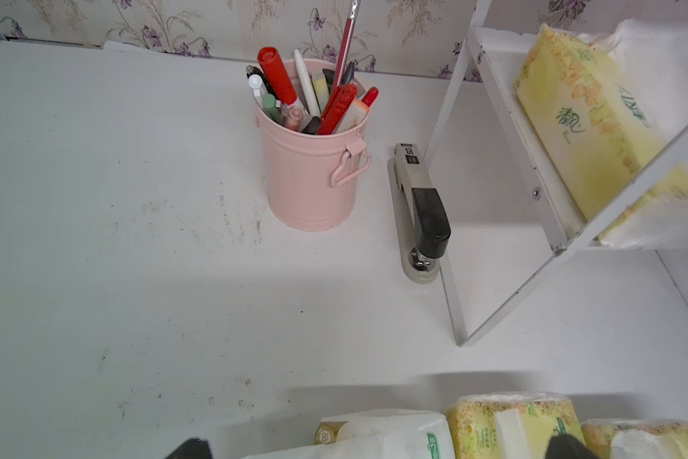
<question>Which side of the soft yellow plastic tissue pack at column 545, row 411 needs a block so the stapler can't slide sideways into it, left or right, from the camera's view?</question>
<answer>left</answer>
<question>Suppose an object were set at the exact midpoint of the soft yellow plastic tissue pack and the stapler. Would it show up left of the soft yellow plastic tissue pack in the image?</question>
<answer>yes</answer>
